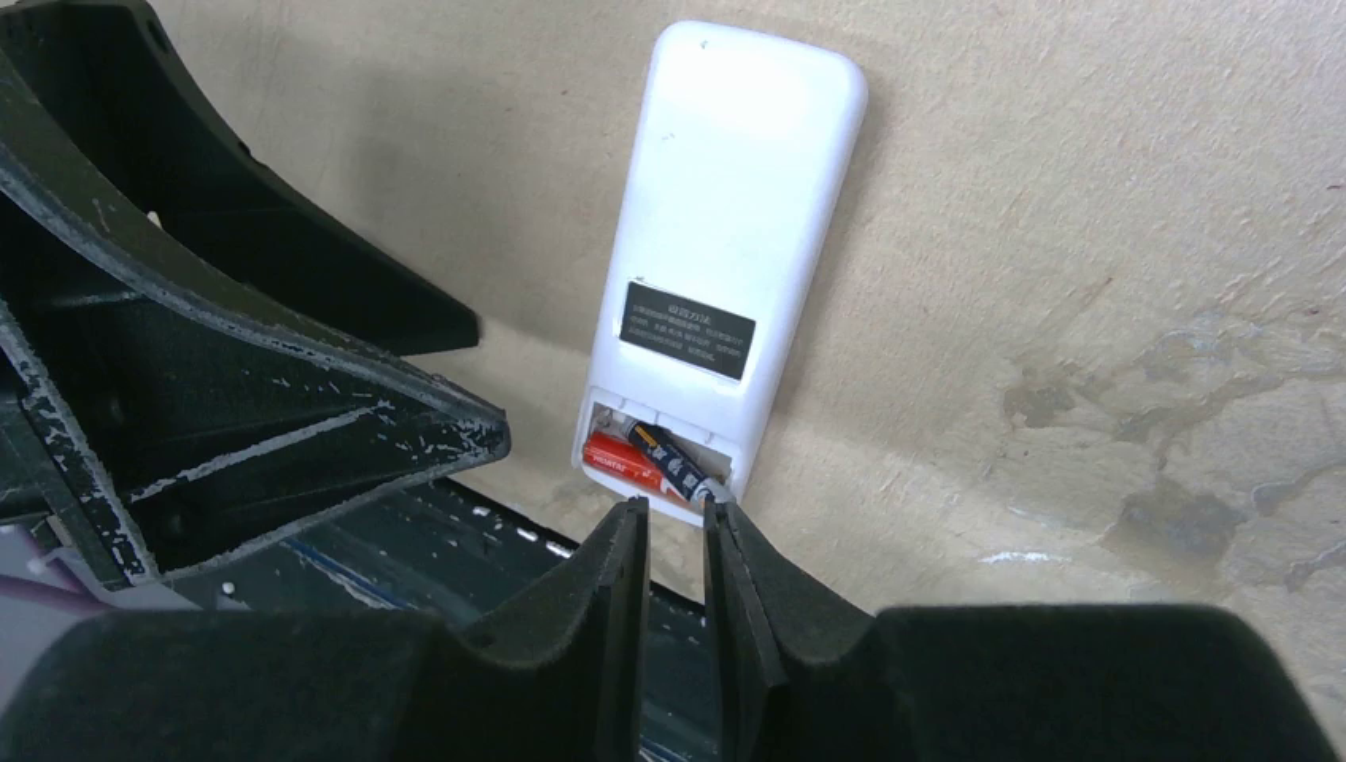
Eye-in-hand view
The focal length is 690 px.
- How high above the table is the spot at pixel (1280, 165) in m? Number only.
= 0.000
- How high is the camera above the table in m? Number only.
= 0.186
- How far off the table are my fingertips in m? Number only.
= 0.062
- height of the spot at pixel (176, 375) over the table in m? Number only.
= 0.103
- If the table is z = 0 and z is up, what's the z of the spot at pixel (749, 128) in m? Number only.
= 0.018
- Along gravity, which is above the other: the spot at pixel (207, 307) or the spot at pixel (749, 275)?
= spot at pixel (207, 307)
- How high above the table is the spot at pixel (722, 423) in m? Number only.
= 0.017
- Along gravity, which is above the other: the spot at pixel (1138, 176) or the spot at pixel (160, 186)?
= spot at pixel (160, 186)
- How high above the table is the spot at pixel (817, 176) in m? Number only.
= 0.018
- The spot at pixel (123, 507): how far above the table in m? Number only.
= 0.116
